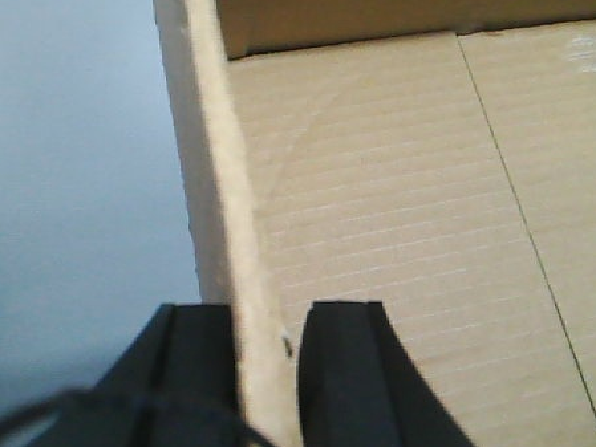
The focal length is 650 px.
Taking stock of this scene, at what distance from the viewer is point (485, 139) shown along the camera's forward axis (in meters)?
0.33

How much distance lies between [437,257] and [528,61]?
4.86 inches

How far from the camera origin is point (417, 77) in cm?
33.5

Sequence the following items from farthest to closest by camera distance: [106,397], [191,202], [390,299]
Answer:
[390,299], [191,202], [106,397]

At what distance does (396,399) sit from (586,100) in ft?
1.03

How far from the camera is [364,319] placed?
0.09 metres

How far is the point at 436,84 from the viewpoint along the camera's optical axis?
335mm

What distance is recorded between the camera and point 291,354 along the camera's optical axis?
0.09 m

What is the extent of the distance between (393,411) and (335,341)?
14mm

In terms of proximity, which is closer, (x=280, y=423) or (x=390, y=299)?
(x=280, y=423)

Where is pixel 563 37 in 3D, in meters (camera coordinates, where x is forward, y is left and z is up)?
(0.359, -0.144, 0.101)

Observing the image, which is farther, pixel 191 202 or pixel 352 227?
pixel 352 227

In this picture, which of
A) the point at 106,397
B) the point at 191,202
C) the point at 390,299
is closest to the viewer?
the point at 106,397

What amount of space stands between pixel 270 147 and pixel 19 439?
176mm

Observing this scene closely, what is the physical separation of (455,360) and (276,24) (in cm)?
17.3

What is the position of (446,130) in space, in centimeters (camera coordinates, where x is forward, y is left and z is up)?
(32.6, -7.3, 4.6)

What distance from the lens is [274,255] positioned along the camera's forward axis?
31.1 centimetres

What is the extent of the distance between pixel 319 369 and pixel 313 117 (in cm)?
24.1

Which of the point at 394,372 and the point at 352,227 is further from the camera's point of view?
the point at 352,227

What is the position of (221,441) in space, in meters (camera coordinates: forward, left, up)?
(0.079, 0.009, -0.025)

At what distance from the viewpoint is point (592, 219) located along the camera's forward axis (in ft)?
1.09

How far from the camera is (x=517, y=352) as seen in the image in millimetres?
306

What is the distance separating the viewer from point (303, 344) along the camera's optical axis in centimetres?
10.3
